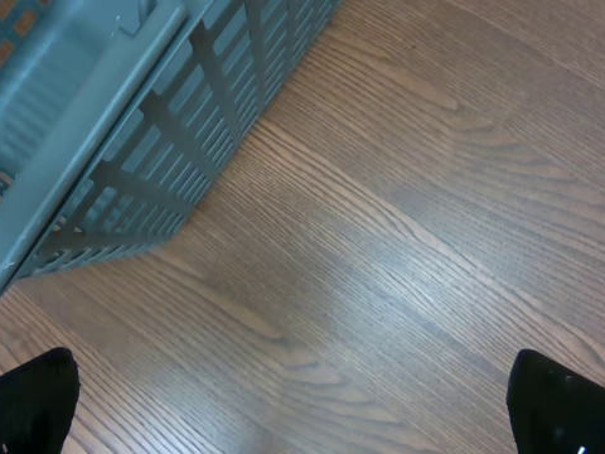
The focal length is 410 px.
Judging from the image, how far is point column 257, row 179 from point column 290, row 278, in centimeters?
About 10.2 centimeters apart.
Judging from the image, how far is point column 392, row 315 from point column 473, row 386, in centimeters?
About 9.7 centimeters apart.
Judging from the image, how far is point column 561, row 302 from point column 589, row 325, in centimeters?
About 3.2 centimeters apart.
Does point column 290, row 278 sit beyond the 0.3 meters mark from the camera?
Yes.
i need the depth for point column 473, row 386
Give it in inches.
About 15.1 inches from the camera.
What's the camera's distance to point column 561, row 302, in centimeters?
Around 38.8 centimeters.
